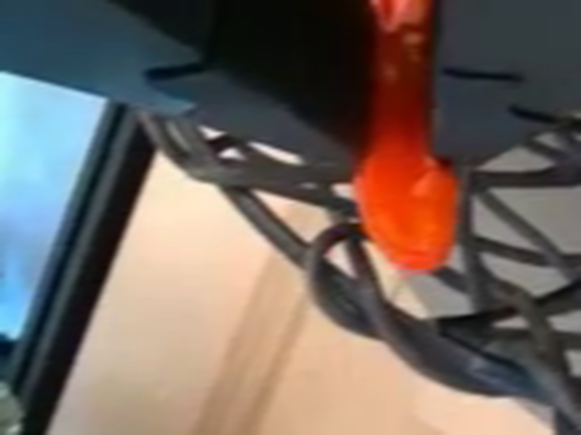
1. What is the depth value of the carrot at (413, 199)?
10.1 cm.
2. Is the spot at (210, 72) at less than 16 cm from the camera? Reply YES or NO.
YES.
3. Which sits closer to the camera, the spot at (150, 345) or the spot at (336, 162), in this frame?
The spot at (336, 162).
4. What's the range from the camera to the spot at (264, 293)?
31.9 cm.
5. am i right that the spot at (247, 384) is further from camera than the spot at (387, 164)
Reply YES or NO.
YES.
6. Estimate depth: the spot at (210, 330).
33.6 cm.
